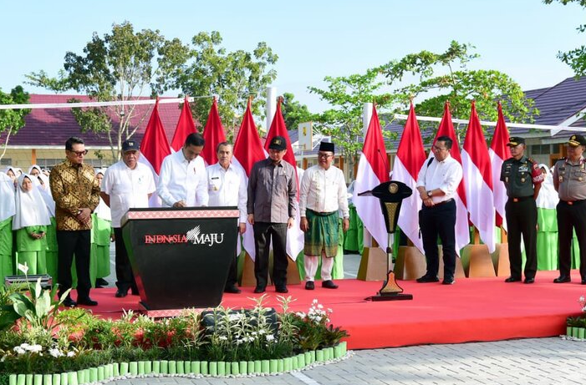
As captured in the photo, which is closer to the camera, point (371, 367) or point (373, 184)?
point (371, 367)

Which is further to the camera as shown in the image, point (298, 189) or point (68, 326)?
point (298, 189)

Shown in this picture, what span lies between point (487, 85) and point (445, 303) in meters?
15.8

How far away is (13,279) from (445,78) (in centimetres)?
1743

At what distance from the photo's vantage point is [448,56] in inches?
933

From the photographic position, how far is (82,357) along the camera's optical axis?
18.6 feet

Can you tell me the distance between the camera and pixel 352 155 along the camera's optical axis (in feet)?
102

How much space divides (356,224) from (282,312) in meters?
9.37

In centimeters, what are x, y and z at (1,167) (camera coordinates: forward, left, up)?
(3506, 1302, 112)

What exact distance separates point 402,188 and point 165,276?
304cm

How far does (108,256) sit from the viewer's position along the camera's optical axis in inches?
444

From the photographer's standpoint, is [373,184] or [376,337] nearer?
[376,337]

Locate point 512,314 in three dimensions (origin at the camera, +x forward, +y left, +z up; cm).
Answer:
(743, -205, -114)

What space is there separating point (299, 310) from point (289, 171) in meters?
2.14

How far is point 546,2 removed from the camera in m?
16.9

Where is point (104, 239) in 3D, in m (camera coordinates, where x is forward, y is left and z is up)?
(11.04, 2.64, -0.66)

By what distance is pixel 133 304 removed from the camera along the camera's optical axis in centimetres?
821

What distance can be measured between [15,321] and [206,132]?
4.85 metres

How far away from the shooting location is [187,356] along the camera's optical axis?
19.7ft

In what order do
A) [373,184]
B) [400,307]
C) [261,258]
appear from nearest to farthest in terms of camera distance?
[400,307]
[261,258]
[373,184]

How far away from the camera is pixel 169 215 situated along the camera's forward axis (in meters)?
6.94

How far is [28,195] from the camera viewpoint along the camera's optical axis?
9.72 metres

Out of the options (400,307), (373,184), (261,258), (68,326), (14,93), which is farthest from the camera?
(14,93)
